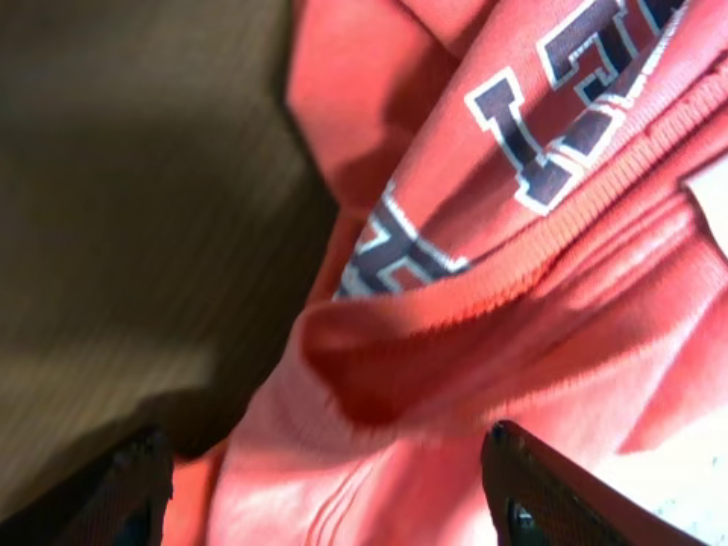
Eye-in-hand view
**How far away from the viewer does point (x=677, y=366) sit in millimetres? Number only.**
121

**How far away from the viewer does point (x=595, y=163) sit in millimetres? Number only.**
108

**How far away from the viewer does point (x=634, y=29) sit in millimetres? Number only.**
115

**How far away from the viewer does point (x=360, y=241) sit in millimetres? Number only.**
119

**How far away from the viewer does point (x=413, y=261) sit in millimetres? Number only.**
117

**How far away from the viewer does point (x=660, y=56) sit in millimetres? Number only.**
104

